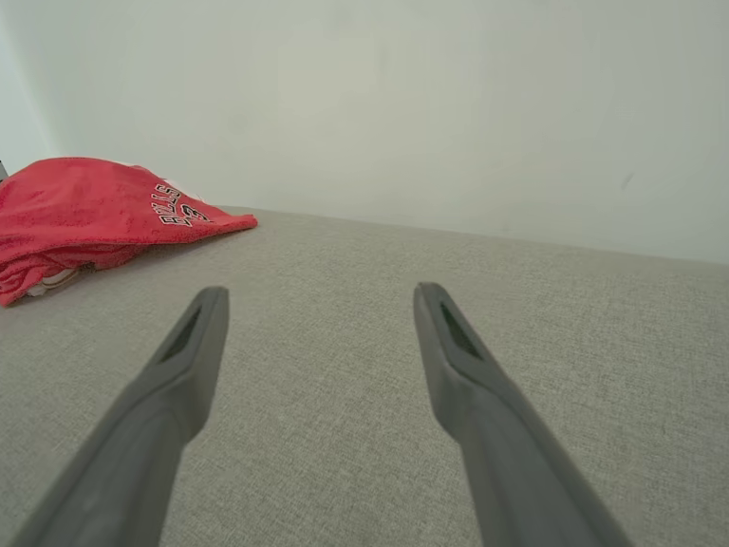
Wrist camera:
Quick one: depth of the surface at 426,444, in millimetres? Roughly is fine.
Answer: 203 millimeters
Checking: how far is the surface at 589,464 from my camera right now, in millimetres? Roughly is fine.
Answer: 186 millimeters
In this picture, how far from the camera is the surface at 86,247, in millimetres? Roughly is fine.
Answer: 391 millimeters
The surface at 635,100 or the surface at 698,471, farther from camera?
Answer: the surface at 635,100
